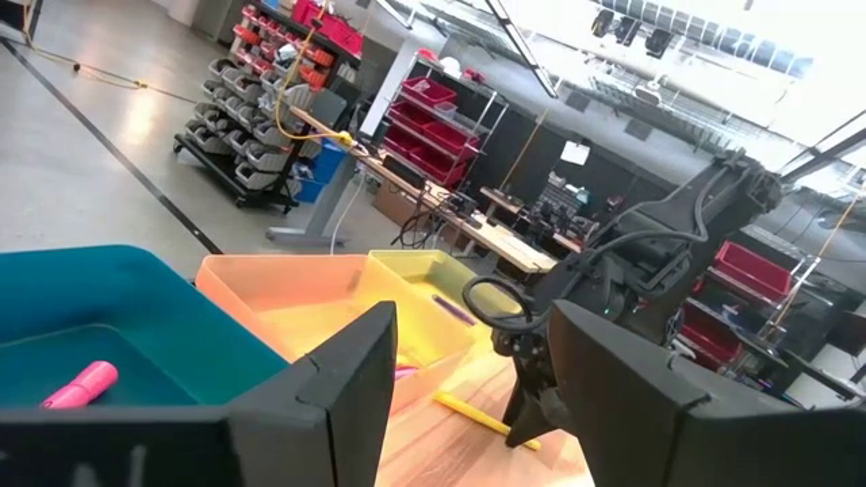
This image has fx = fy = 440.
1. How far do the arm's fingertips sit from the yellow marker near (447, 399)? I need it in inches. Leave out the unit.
16
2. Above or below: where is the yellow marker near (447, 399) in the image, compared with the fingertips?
below
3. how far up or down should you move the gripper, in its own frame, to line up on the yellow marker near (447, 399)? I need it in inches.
down by 11
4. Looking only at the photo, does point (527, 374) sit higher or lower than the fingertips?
lower
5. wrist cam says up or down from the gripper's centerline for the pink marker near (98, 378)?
down
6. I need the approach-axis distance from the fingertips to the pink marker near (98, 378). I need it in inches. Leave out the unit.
5
